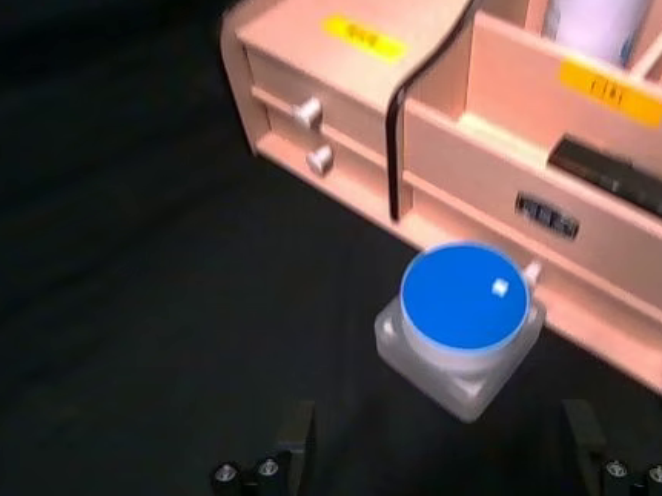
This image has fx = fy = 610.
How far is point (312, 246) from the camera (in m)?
0.333
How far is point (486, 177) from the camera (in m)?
0.269
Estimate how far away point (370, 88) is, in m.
0.291
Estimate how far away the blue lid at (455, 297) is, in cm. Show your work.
Real span ≈ 5.3 cm
Endpoints: (401, 297), (529, 297)
Apparent span = 529 - 401 = 128 px
Distance from the camera = focal length × real span / apparent span = 610 × 5.3 / 128 = 25.3 cm
